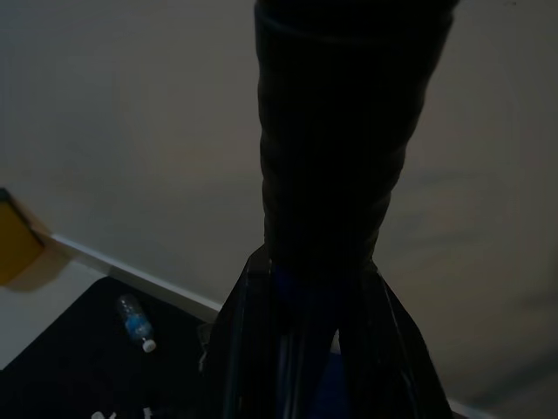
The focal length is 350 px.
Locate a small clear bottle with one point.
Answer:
(136, 321)

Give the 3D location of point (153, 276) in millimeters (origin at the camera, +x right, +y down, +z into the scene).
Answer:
(-349, 187, 968)

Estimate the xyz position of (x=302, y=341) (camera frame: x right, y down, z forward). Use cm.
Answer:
(0.5, 3.1, 8.3)

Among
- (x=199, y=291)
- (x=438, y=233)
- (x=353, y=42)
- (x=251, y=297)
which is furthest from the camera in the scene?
(x=199, y=291)

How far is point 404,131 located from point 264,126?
0.025 metres

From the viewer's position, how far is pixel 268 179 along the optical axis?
67 mm

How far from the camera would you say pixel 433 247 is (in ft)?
1.445

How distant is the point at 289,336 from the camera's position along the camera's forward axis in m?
0.083

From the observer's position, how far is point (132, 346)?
92.4cm

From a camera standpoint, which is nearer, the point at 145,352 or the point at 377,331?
the point at 377,331

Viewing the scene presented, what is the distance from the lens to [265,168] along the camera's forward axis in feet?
0.218

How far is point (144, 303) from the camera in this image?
102.2cm

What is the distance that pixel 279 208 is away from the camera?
67 millimetres

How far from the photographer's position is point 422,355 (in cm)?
6.6

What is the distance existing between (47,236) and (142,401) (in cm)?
68.4

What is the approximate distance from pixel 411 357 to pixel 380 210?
27mm

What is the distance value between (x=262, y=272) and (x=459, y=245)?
40.1cm

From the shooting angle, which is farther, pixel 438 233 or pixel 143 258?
pixel 143 258
